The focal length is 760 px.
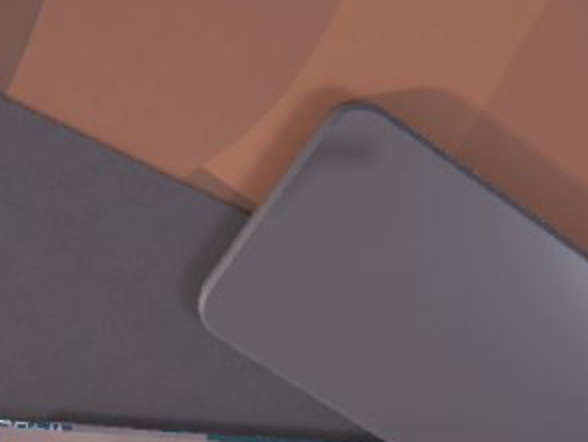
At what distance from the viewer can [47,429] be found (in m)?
0.210

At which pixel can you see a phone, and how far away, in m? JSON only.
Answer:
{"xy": [483, 341], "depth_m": 0.202}

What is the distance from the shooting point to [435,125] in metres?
0.194

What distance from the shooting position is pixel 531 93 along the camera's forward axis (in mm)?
193

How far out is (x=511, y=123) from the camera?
0.195 m
